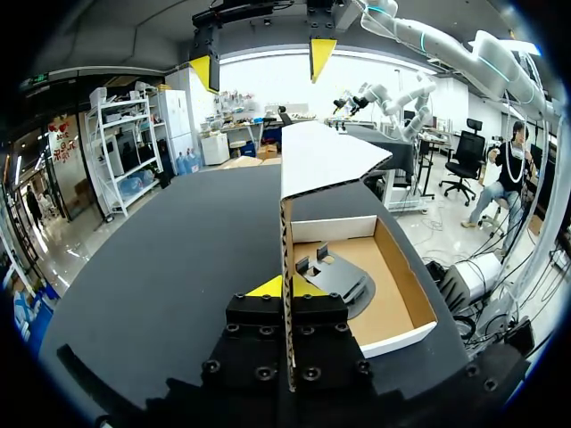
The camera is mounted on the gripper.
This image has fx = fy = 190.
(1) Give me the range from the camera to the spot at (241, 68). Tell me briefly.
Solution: From the viewpoint of this photo, the spot at (241, 68) is 378.6 centimeters away.
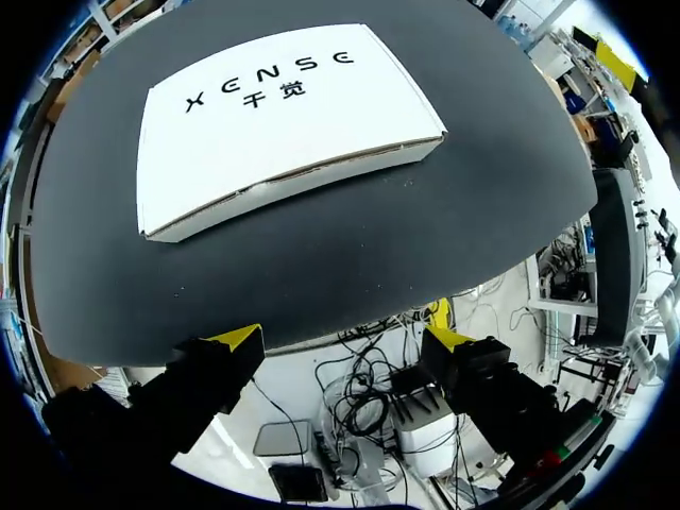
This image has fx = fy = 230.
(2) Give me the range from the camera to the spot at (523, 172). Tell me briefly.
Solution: From the viewpoint of this photo, the spot at (523, 172) is 17.2 centimeters away.
